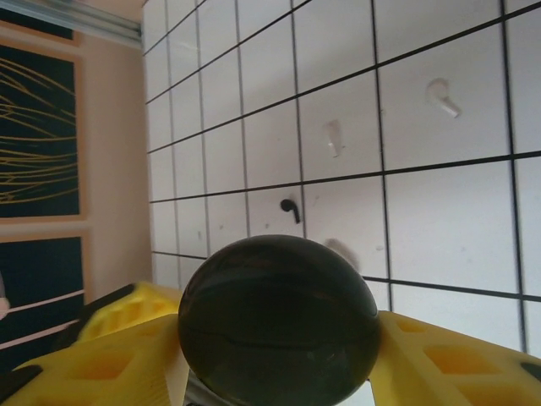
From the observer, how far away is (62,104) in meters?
0.649

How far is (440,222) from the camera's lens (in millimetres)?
274

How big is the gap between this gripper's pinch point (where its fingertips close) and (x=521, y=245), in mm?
226

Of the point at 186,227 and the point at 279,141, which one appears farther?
the point at 186,227

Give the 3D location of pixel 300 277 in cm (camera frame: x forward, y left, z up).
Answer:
(7.3, -0.7, -1.5)

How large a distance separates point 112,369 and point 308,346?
43 mm

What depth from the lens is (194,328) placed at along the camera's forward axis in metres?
0.077

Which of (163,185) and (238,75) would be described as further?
(163,185)

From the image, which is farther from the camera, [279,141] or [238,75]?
[238,75]

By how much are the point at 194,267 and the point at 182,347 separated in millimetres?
490

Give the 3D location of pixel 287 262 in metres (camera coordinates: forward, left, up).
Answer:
(0.075, -0.004, -0.013)

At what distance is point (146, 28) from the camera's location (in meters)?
0.664

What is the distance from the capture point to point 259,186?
435 millimetres

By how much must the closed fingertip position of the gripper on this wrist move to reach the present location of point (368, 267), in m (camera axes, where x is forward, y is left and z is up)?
(0.229, -0.093, -0.025)

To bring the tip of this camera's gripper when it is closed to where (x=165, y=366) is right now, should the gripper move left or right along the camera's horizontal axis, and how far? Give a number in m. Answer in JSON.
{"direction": "left", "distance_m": 0.025}

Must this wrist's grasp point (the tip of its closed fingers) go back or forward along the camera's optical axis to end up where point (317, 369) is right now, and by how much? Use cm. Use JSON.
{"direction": "back", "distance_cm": 1.9}

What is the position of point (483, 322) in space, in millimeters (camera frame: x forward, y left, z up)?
(252, -163, -89)

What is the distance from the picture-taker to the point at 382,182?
0.310m

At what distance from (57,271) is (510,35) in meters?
0.735

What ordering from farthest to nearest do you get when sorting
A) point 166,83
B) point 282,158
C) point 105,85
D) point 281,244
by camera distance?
point 105,85, point 166,83, point 282,158, point 281,244

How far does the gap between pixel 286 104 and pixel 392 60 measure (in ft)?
0.436

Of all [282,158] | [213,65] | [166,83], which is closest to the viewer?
[282,158]

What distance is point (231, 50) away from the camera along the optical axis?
1.552 feet

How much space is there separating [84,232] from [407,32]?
2.123 ft

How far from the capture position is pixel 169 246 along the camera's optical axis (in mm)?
621

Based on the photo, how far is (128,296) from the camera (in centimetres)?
14.8

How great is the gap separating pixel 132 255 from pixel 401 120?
62.0 centimetres
